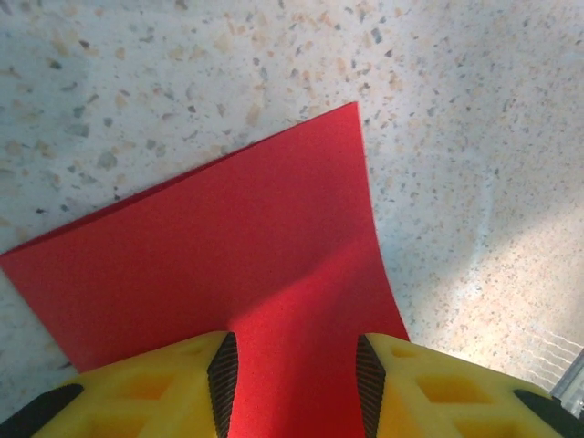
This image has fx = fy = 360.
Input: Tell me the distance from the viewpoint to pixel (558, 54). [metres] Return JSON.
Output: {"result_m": 0.191}
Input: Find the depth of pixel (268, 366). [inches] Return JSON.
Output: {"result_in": 4.1}
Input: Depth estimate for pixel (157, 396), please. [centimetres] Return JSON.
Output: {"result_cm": 7.1}
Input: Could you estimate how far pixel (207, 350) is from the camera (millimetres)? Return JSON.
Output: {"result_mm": 78}
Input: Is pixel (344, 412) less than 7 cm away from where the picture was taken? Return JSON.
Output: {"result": false}
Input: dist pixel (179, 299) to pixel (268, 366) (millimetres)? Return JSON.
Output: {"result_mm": 38}
